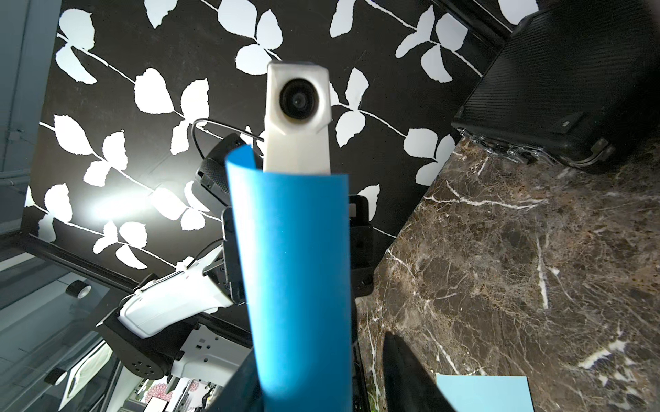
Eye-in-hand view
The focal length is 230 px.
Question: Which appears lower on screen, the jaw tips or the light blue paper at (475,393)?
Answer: the light blue paper at (475,393)

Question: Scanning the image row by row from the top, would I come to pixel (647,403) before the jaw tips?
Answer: no

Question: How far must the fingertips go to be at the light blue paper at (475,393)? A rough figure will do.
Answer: 12 inches

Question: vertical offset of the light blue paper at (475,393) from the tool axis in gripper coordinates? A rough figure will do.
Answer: 9 inches down

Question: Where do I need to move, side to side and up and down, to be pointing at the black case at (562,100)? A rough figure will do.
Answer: 11 inches to the right / 3 inches up

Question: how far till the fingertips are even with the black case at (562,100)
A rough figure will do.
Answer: 10 inches

